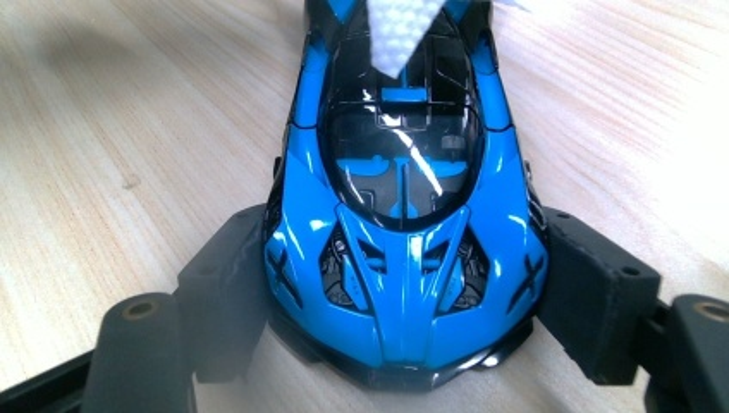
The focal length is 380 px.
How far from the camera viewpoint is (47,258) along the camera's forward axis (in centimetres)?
11.0

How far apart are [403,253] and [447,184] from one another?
0.068 feet

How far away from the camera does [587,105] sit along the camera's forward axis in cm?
13.9

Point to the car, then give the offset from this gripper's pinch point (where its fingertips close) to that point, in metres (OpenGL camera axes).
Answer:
[404, 214], offset (0.001, 0.005, 0.024)

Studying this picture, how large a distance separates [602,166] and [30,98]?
21.2 cm

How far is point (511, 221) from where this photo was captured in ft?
0.252

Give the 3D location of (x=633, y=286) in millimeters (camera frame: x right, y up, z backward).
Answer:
(43, -13, -60)

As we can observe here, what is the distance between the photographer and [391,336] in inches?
3.11

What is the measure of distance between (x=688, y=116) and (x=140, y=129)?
0.656 feet

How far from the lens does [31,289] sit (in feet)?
0.346

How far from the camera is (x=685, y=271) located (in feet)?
0.346

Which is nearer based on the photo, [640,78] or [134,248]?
[134,248]

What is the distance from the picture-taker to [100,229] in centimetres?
11.5

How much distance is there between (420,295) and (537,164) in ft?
0.235

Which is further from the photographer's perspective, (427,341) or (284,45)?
(284,45)

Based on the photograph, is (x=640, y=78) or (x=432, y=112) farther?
(x=640, y=78)

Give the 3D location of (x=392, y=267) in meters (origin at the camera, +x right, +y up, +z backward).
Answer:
(0.006, -0.014, -0.083)

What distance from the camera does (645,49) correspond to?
15.4cm
